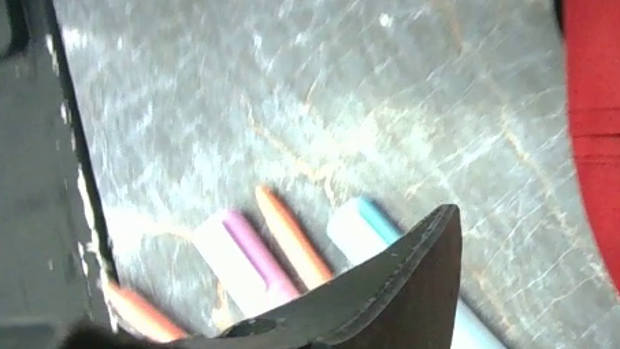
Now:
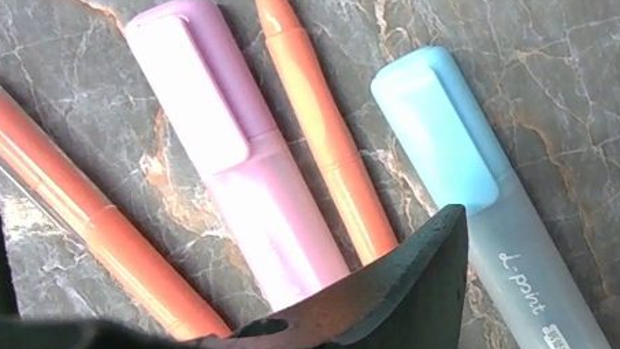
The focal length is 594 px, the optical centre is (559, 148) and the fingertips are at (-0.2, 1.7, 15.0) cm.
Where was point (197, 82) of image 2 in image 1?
[234, 255]
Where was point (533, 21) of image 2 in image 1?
[414, 167]
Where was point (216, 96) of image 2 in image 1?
[246, 260]
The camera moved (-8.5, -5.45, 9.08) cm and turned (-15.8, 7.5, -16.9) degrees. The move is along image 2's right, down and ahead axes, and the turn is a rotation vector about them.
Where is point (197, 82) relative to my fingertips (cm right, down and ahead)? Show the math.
Same point in image 1: (234, 255)
Lens distortion: small
Corrected for the turn = (234, 255) rotated by (15.8, -7.5, 16.9) degrees = (126, -27)
Disparity in y = -27 − 82 = -109 px
Pixels from centre = -27 − 148 = -175 px
Depth = (focal length × move down − pixels from centre × move ahead) / disparity = (594 × (-5.45) − (-175) × 9.08) / (-109) = (-3237.3 − (-1589)) / (-109) = -1648.3 / (-109) = 15.1 cm
Right of the camera = (x − centre x) × depth / focal length = (197 − 559) × 15.1 / 594 = -9.2 cm
Down from the camera = (y − centre y) × depth / focal length = (82 − 148) × 15.1 / 594 = -1.7 cm
From the fingertips = (right, down, depth) − fingertips = (-9.2, -1.7, 15.1) − (-0.2, 1.7, 15.0) = (-9.0, -3.4, 0.1) cm
Between the fingers? no
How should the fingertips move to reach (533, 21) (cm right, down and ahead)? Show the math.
Same point in image 1: (414, 167)
Lens distortion: small
Corrected for the turn = (414, 167) rotated by (15.8, -7.5, 16.9) degrees = (347, -60)
Disparity in x = 347 − 533 = -186 px
Pixels from centre = 347 − 559 = -212 px
Depth = (focal length × move right − pixels from centre × move ahead) / disparity = (594 × (-8.5) − (-212) × 9.08) / (-186) = (-5049 − (-1924.96)) / (-186) = -3124.04 / (-186) = 16.8 cm
Right of the camera = (x − centre x) × depth / focal length = (533 − 559) × 16.8 / 594 = -0.7 cm
Down from the camera = (y − centre y) × depth / focal length = (21 − 148) × 16.8 / 594 = -3.6 cm
From the fingertips = (right, down, depth) − fingertips = (-0.7, -3.6, 16.8) − (-0.2, 1.7, 15.0) = (-0.5, -5.3, 1.8) cm
Between the fingers? no
